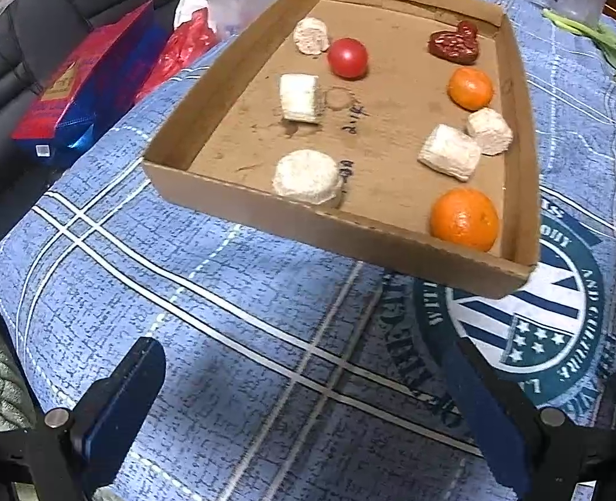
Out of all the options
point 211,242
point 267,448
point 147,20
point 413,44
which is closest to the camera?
point 267,448

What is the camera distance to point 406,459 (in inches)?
5.16

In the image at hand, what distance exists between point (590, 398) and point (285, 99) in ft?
0.80

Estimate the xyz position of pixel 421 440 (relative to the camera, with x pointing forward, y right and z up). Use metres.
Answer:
(0.136, 0.049, -0.083)

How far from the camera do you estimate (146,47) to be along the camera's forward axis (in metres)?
0.58

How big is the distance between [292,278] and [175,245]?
0.07 m

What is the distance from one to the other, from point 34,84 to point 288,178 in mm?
925

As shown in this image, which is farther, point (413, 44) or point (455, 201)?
point (413, 44)

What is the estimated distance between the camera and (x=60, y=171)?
24.43 inches

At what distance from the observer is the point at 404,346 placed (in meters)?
0.16

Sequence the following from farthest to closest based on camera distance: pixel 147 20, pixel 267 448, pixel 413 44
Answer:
pixel 147 20 → pixel 413 44 → pixel 267 448

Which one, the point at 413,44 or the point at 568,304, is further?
the point at 413,44

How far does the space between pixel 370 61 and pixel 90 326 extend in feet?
0.88

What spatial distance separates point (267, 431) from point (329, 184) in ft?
0.37

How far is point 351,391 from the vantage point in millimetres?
148

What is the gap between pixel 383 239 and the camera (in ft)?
0.49

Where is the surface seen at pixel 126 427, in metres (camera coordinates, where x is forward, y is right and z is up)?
(0.076, -0.046, -0.046)

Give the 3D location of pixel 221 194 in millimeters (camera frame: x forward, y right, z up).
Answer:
(169, -42, 27)

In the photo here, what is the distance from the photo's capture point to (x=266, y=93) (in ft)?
0.80

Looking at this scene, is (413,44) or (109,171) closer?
(109,171)

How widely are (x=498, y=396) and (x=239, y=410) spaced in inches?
4.21

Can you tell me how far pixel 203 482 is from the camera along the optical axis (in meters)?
0.12

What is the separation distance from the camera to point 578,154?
0.21m
